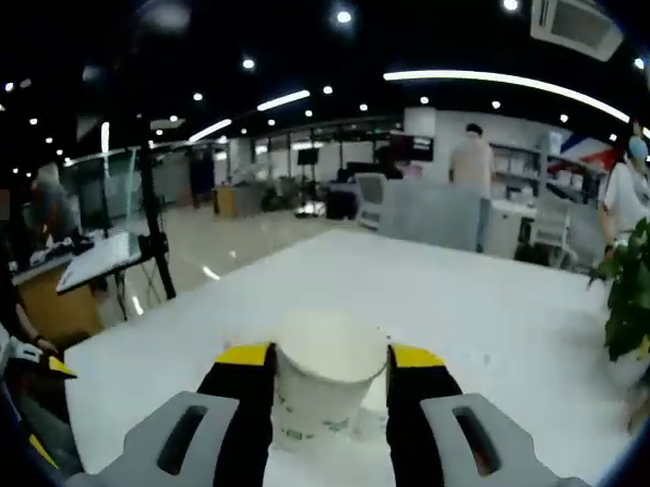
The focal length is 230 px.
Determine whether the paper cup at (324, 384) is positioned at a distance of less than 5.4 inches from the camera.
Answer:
Yes
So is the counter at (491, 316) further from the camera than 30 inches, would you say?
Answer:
No
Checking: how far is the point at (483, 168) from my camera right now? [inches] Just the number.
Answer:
64.4
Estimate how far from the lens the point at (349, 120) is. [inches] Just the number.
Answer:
198.5
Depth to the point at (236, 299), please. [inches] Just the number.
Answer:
21.4
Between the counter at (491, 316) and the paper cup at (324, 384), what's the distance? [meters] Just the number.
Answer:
0.528
